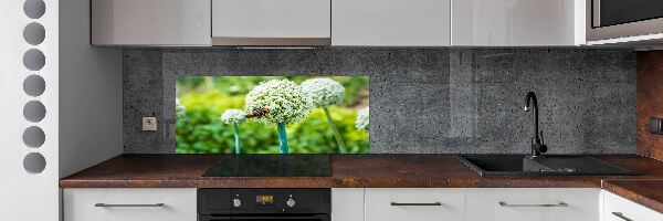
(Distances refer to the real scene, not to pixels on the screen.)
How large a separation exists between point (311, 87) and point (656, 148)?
5.07 ft

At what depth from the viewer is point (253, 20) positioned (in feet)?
9.26

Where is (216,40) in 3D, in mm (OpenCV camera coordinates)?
(-465, -282, 2824)

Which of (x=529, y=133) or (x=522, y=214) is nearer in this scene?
(x=522, y=214)

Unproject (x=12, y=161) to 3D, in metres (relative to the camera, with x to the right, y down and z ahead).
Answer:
(-1.14, 0.18, 2.52)

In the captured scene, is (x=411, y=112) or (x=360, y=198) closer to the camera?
(x=360, y=198)

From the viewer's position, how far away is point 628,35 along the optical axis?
2.43m

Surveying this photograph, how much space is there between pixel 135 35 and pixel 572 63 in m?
1.95

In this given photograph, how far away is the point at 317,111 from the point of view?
326 cm

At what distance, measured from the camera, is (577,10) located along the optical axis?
285 cm

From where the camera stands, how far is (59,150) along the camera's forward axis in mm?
2502

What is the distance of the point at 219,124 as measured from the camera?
10.7ft

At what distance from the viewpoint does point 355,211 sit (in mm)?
2520

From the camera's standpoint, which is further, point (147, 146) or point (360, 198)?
point (147, 146)

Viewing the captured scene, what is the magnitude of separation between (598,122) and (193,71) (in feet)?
6.18

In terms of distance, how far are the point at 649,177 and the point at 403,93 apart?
1.14 metres

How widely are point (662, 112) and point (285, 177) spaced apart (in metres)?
1.68

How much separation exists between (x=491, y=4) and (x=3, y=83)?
188cm

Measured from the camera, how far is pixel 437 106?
3.25 meters

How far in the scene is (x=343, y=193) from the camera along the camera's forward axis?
251 centimetres

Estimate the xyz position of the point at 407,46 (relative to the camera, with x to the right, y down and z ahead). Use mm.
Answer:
(312, -262, 2889)
